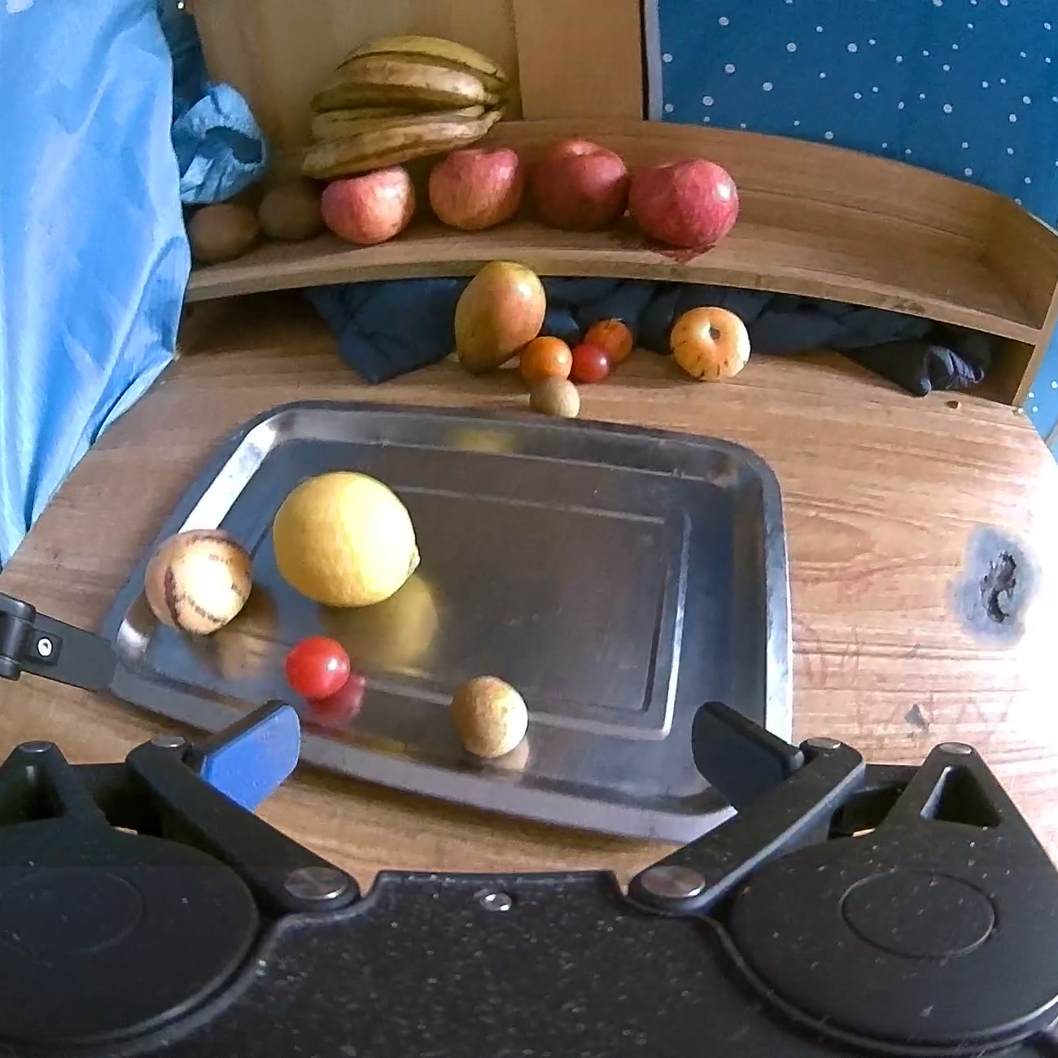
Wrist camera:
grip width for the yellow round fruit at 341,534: 5.9 cm
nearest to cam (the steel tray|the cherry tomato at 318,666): the cherry tomato
